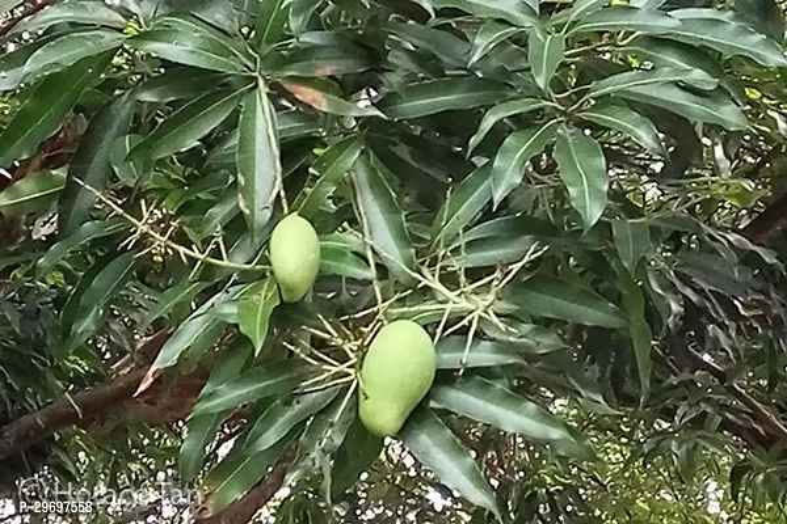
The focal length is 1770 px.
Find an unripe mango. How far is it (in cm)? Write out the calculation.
Pixel: (395, 376)
Opposite edges: (375, 434), (413, 322)
Size in pixels = √((413 − 375)² + (434 − 322)²) = 118 px
Actual size ≈ 11.6 cm
Depth = focal length × actual size / size in pixels = 1770 × 11.6 / 118 = 174.0 cm
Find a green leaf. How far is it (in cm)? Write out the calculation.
Pixel: (257, 160)
Opposite edges: (256, 237), (260, 80)
Size in pixels = √((260 − 256)² + (237 − 80)²) = 157 px
Actual size ≈ 16.8 cm
Depth = focal length × actual size / size in pixels = 1770 × 16.8 / 157 = 189.4 cm
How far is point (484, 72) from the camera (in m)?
2.010
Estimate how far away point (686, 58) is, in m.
1.980
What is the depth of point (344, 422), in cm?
191.8
